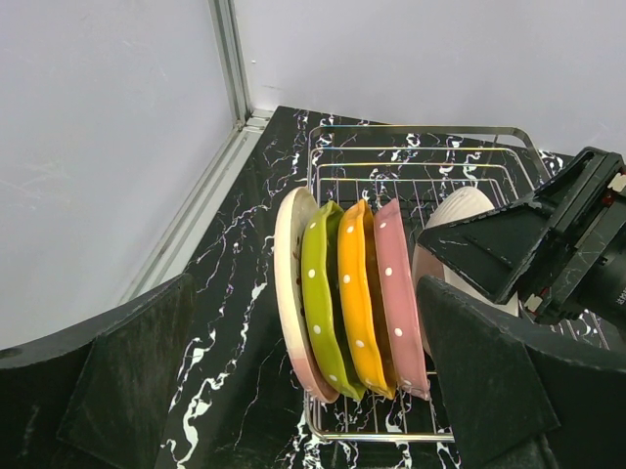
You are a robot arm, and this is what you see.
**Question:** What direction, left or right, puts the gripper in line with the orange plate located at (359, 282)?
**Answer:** Right.

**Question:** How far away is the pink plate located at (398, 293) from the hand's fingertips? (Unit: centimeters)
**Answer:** 16.6 cm.

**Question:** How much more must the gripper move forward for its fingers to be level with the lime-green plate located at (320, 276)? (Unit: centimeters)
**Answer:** 9.0 cm.

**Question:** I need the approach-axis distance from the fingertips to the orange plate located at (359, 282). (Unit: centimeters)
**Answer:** 8.5 cm.

